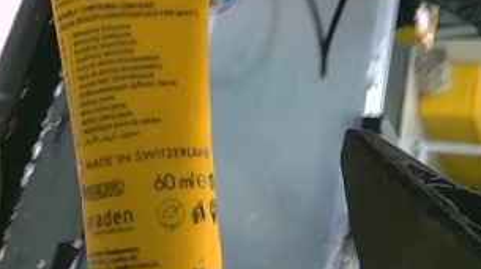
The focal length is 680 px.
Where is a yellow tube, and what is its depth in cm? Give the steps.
Pixel: (131, 14)
Edges: (77, 158), (210, 140)
Size in pixels = sqrt((210 - 77)^2 + (158 - 140)^2) = 134 px
Actual size: about 3.1 cm
Depth = focal length * actual size / size in pixels = 680 * 3.1 / 134 = 15.7 cm
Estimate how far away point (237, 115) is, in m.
0.538
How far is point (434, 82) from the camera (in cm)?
402.3
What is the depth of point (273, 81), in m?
0.598
